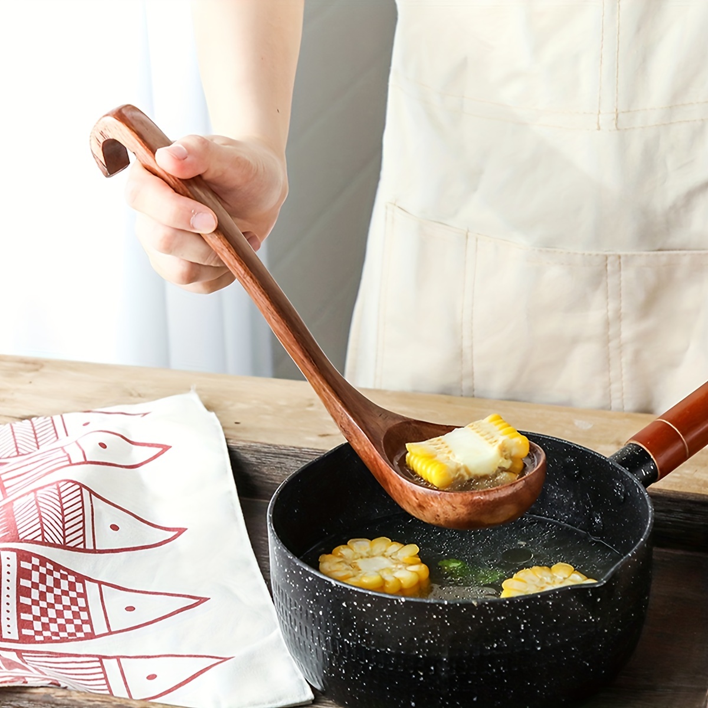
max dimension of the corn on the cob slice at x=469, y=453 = 6 cm
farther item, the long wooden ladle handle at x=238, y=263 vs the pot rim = the long wooden ladle handle
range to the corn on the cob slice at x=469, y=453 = 62 cm
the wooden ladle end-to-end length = 28 cm
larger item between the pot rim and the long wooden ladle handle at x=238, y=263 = the long wooden ladle handle
